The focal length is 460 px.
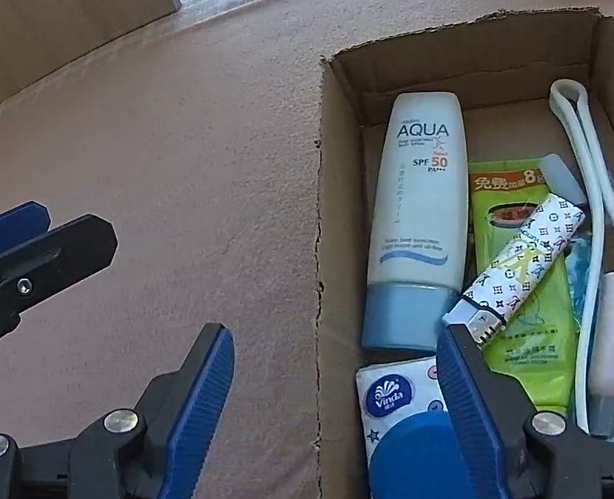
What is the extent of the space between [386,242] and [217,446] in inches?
5.70

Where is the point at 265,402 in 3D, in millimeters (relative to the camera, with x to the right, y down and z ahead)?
(-23, 83, 237)

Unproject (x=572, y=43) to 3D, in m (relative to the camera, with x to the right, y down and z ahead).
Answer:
(0.150, -0.114, 0.207)

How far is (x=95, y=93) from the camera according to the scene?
0.44 meters

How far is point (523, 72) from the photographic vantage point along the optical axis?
0.23m

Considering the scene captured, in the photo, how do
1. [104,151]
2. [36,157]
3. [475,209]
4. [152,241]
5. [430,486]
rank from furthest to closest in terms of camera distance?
[36,157] > [104,151] > [152,241] > [475,209] > [430,486]

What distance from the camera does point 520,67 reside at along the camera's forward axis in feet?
0.75

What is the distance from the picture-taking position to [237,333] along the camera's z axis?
259 mm

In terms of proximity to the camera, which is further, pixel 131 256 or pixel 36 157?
pixel 36 157

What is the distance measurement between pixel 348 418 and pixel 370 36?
0.28 metres

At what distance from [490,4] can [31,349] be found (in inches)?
17.96

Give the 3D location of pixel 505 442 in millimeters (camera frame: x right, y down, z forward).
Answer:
(35, 35, 72)

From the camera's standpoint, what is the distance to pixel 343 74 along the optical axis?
24.4 cm

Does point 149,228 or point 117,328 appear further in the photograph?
point 149,228

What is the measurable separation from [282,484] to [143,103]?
0.34m

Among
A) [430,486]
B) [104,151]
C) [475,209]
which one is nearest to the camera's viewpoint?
[430,486]

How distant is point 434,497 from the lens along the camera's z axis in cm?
14.5

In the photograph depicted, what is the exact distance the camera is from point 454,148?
0.22 meters

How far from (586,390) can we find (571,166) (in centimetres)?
12.6

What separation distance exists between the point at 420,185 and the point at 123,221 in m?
0.23

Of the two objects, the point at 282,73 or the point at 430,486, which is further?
the point at 282,73

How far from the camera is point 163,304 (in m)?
0.29

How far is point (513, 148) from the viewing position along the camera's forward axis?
0.24 meters
